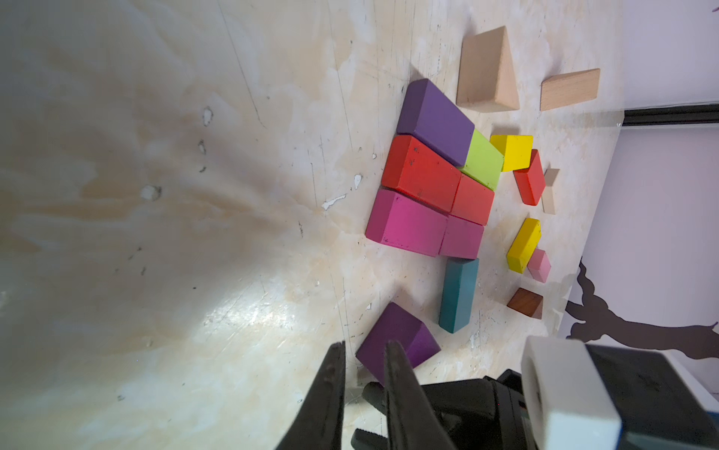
Measured along its longest side, the teal block is about 6.3 cm.
